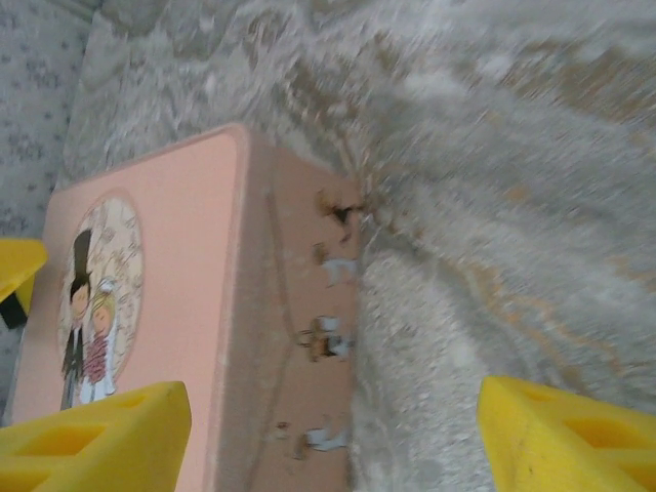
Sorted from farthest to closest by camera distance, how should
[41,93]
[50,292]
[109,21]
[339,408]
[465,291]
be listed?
[41,93] > [109,21] > [50,292] > [339,408] > [465,291]

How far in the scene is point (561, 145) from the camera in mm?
163

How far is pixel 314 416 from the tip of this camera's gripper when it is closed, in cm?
10.0

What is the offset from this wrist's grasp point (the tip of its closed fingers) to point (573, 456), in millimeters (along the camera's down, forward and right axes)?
(-4, -34, 36)

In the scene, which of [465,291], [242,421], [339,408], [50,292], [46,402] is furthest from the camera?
[50,292]

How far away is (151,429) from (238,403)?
0.08 metres

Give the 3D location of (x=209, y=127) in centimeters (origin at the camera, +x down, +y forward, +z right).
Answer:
(-9.8, 33.3, -10.0)

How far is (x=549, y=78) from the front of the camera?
169 mm

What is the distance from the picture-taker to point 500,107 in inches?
7.12

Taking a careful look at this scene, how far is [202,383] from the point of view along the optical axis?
15.0cm

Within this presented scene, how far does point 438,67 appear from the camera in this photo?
8.05 inches

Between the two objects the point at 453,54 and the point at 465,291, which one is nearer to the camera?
the point at 465,291

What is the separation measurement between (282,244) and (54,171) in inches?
25.02

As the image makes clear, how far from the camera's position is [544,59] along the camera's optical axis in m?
0.17

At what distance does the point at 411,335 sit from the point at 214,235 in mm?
102

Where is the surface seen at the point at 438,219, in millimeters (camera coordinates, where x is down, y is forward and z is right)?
(-12, 192, 52)

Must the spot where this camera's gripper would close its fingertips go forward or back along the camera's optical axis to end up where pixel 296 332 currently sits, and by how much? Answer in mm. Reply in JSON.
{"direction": "forward", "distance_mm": 83}

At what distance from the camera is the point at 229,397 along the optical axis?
14.7 cm

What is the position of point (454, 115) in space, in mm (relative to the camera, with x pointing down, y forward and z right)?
(-64, 195, 61)

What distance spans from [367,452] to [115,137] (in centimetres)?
43.8

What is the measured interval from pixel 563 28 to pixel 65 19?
0.73 m

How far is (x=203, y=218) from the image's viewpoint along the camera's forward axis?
16.7 cm

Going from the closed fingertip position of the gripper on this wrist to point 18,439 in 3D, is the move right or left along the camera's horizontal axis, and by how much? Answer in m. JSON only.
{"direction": "left", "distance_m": 0.053}

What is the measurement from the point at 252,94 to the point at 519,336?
9.71 inches

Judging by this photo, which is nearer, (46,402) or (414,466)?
(414,466)

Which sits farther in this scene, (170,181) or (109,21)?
(109,21)

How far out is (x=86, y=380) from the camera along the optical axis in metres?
0.21
